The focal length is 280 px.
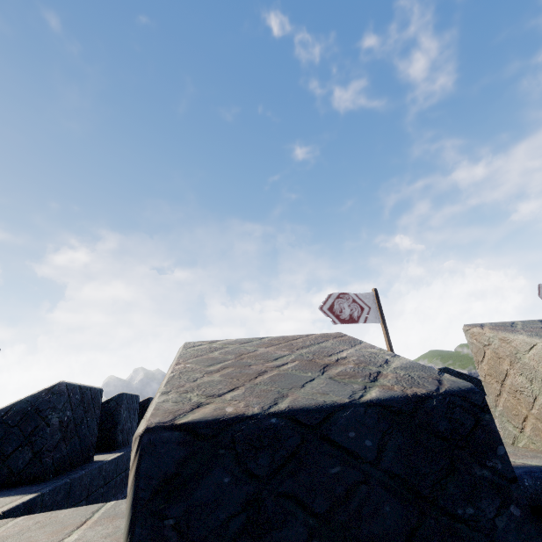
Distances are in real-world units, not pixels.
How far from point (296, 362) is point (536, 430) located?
1.98m

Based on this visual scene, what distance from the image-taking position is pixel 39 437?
9.93ft

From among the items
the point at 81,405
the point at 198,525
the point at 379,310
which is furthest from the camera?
the point at 379,310

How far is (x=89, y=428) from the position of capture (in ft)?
12.9

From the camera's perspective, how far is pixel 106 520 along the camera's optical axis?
5.16 ft

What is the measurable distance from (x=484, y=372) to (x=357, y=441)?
7.07ft

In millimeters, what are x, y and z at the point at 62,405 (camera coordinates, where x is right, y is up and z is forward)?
(-2416, -1582, 3267)

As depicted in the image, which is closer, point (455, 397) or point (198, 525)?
point (198, 525)

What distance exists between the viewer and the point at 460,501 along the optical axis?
3.11ft

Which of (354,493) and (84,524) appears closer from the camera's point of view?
(354,493)

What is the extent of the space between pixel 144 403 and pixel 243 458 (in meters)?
8.14

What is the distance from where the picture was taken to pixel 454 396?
3.65 feet

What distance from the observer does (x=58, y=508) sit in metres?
2.67

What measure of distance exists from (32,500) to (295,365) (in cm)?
263

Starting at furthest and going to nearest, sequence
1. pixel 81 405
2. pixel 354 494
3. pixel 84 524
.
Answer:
pixel 81 405 → pixel 84 524 → pixel 354 494

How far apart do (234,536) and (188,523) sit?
0.46 ft

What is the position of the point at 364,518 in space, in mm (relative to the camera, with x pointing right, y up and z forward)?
(298, -789, 882)

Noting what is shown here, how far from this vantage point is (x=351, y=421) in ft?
3.29

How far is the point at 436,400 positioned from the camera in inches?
42.8

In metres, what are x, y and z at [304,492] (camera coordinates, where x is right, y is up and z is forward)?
(0.11, -0.71, 0.89)

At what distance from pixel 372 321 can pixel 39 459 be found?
1157cm

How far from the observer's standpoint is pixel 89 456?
12.8 feet

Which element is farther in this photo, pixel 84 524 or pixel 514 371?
pixel 514 371
